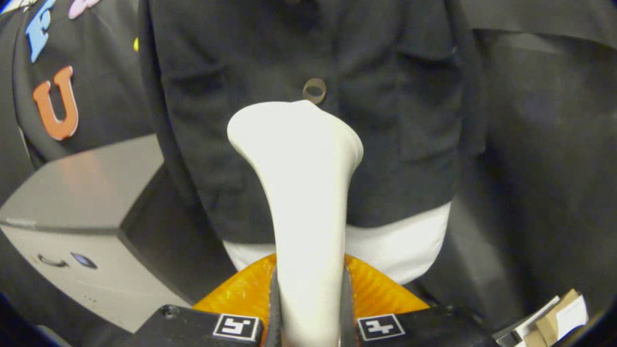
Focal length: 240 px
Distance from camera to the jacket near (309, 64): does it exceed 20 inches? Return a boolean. False
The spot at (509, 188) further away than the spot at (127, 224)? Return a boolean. True
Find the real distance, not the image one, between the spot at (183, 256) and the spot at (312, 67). 12.5 inches
